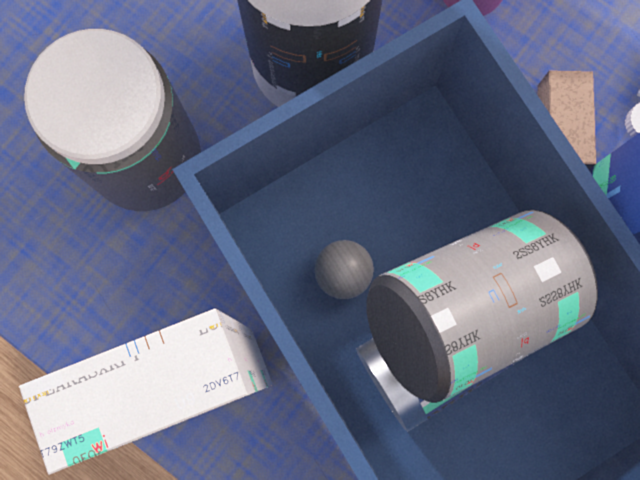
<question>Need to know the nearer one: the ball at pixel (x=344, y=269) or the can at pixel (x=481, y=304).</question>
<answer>the can</answer>
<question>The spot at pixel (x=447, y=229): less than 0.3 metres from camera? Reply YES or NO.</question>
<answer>NO</answer>
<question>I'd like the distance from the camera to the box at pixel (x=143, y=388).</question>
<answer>0.350 metres</answer>
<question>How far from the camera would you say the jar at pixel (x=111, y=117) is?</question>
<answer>0.434 metres</answer>
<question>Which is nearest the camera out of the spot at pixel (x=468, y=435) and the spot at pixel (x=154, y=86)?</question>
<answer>the spot at pixel (x=154, y=86)</answer>
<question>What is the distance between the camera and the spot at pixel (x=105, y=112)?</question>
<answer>0.434 metres</answer>
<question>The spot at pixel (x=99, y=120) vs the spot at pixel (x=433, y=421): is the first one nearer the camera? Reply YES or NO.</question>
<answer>YES</answer>
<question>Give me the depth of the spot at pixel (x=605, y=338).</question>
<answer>0.546 metres</answer>
